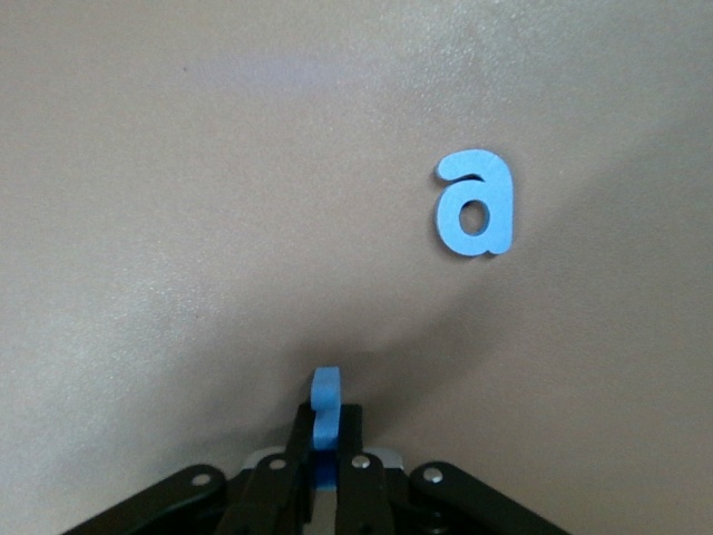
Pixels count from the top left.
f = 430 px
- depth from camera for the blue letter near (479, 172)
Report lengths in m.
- 0.134 m
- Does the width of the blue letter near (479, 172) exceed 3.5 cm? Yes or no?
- no
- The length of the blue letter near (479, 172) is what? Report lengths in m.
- 0.033 m
